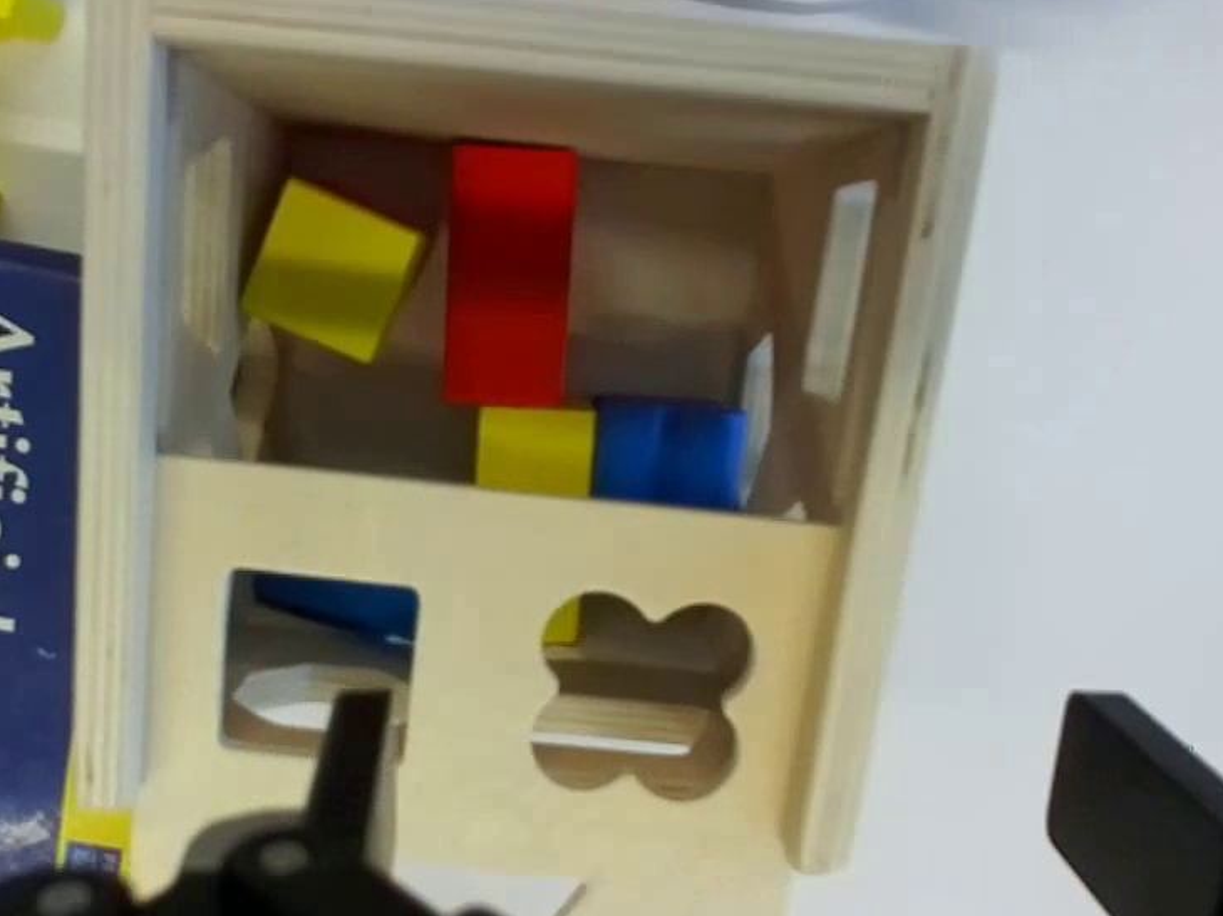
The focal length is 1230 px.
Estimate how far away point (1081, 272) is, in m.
0.317
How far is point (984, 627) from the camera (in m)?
0.340
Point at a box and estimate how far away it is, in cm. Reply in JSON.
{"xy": [714, 273], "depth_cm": 30.8}
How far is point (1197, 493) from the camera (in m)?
0.331
